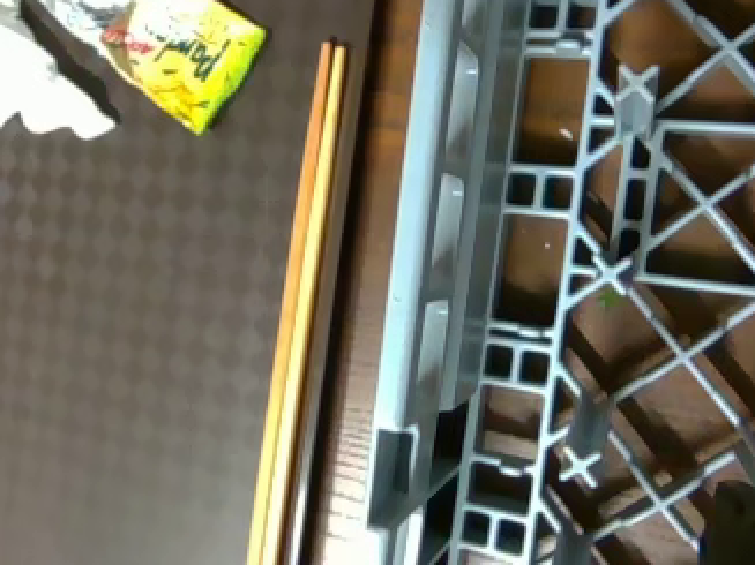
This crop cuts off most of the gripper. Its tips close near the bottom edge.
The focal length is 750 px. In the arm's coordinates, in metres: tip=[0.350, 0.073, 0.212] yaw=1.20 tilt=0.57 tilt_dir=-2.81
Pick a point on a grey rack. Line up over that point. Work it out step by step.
Grey rack: pixel (499, 21)
Spot straight below the gripper: (532, 365)
Offset right in the image ≈ -0.006 m
Offset up in the image ≈ 0.121 m
Image right, in the arm's axes = (cos(yaw), sin(yaw)) = (cos(1.20), sin(1.20)) = (0.362, 0.932)
Image up, in the arm's axes = (-sin(yaw), cos(yaw)) = (-0.932, 0.362)
Move = offset right * image right + offset up * image up = -0.006 * (0.362, 0.932) + 0.121 * (-0.932, 0.362) = (-0.115, 0.038) m
Target = tip + move = (0.350, 0.073) + (-0.115, 0.038) = (0.235, 0.111) m
Length of the move = sqrt((-0.115)^2 + 0.038^2) = 0.121 m
Lined up already (within 0.02 m)? 0.121 >= 0.02, so no
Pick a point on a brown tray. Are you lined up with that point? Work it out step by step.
Brown tray: pixel (68, 443)
Spot straight below the gripper: (532, 365)
Offset right in the image ≈ -0.234 m
Offset up in the image ≈ -0.055 m
Image right, in the arm's axes = (cos(yaw), sin(yaw)) = (cos(1.20), sin(1.20)) = (0.362, 0.932)
Image up, in the arm's axes = (-sin(yaw), cos(yaw)) = (-0.932, 0.362)
Move = offset right * image right + offset up * image up = -0.234 * (0.362, 0.932) + (-0.055) * (-0.932, 0.362) = (-0.033, -0.238) m
Target = tip + move = (0.350, 0.073) + (-0.033, -0.238) = (0.317, -0.165) m
Length of the move = sqrt((-0.033)^2 + (-0.238)^2) = 0.240 m
Lined up (within 0.02 m)? 0.240 >= 0.02, so no
